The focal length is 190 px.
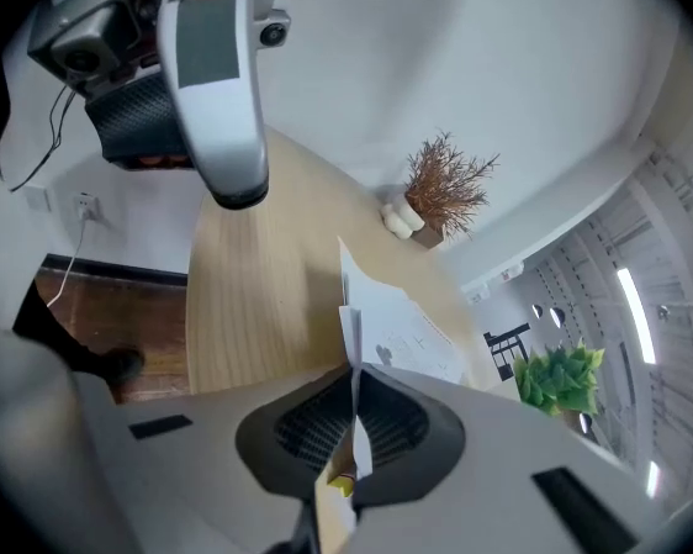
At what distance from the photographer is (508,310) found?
3.976 meters

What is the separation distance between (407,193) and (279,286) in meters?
0.392

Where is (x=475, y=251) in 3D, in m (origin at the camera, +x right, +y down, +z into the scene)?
(0.934, -0.186, 1.171)

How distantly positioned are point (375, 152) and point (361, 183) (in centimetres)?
10.6

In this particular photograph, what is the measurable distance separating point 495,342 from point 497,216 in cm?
354.8

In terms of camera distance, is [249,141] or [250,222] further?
[250,222]

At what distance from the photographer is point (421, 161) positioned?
369 mm

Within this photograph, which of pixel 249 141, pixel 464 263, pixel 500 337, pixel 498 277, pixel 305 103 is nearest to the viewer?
pixel 249 141

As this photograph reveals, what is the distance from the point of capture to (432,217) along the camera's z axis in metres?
0.417

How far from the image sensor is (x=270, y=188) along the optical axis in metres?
0.225

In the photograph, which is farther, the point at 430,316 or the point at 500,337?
the point at 500,337

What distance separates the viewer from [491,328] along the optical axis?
4216mm

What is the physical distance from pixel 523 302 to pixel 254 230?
19.707 feet

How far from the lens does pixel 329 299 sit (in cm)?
19.7

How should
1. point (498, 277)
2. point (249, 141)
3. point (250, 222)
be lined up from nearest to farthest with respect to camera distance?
point (249, 141) < point (250, 222) < point (498, 277)

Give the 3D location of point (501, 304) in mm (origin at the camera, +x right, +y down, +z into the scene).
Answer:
(4180, 765, 4102)

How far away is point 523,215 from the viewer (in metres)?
0.937

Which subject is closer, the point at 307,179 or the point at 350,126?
the point at 307,179

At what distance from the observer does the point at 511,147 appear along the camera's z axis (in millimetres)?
479

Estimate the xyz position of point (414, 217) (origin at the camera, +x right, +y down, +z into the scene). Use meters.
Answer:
(0.166, -0.144, 0.423)

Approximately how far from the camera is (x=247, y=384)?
0.351 ft

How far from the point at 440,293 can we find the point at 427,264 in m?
0.106

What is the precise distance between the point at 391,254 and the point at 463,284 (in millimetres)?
1159
